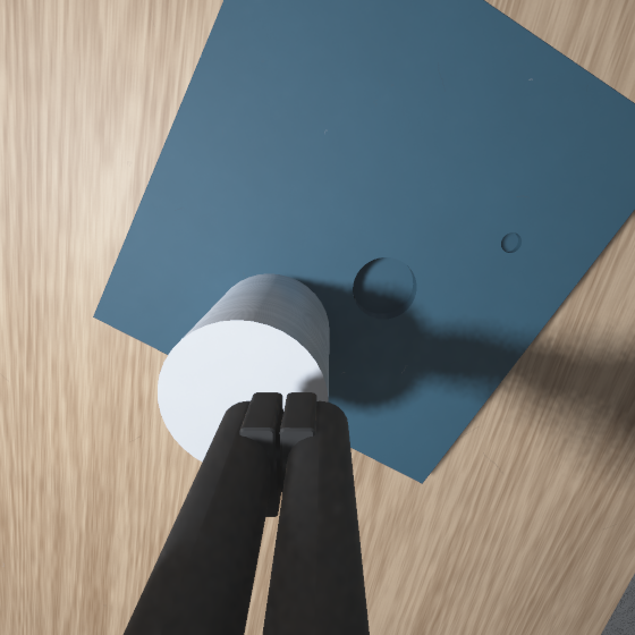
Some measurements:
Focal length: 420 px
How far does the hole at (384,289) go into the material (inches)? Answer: 0.3 inches.
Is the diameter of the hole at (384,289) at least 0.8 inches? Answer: Yes.
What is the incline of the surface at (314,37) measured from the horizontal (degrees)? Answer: 0 deg.
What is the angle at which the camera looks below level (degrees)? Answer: 72 deg.
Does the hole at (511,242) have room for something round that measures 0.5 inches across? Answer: No.
